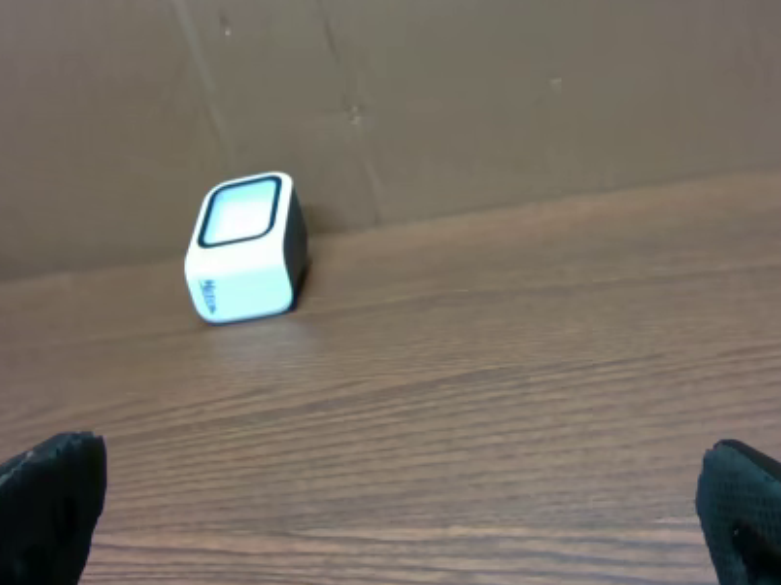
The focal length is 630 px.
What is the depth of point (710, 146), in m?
0.569
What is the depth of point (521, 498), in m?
0.311
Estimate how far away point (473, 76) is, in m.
0.580
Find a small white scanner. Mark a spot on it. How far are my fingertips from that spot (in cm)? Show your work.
Where the fingertips would meet: pixel (399, 470), depth ≈ 9.5 cm
Small white scanner: pixel (247, 241), depth ≈ 53.1 cm
Forward = object depth - fingertip depth = 53.1 - 9.5 = 43.6 cm
Right of the fingertips ≈ -12.8 cm
Down from the fingertips ≈ -3.2 cm
Total distance = √(forward² + right² + down²) = √(43.6² + (-12.8)² + (-3.2)²) = 45.6 cm
